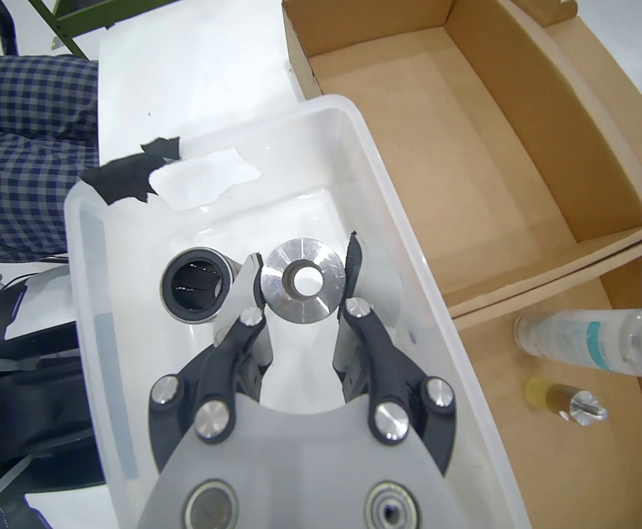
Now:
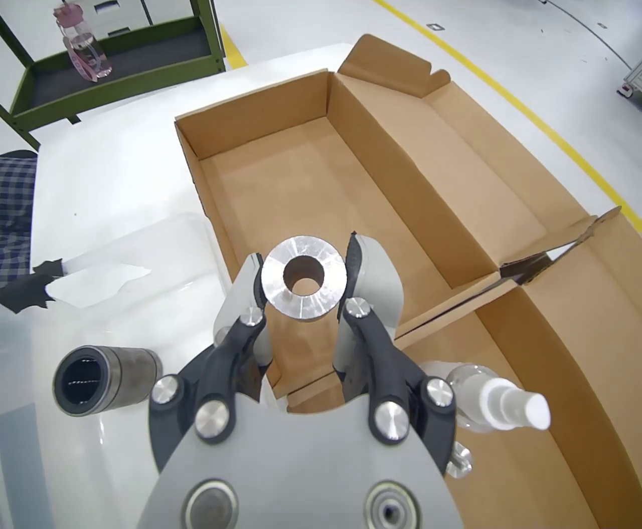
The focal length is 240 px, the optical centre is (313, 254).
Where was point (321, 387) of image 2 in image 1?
[477, 320]
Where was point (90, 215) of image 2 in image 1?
[167, 115]
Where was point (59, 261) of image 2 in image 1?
[176, 140]
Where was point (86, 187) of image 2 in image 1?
[160, 83]
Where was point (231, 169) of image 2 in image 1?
[332, 75]
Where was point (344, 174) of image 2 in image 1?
[466, 97]
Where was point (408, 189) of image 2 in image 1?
[554, 121]
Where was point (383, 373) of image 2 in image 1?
on the gripper
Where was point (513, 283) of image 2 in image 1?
out of view
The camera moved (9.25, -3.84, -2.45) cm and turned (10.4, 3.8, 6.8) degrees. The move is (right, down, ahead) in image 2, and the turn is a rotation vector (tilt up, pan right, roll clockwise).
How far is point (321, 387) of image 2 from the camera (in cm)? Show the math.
In image 1: (477, 320)
Lens distortion: too large to triangulate
Estimated depth ≈ 16.5 cm
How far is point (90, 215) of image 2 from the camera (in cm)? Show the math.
In image 1: (167, 115)
Lens distortion: too large to triangulate
Estimated depth ≈ 30.4 cm
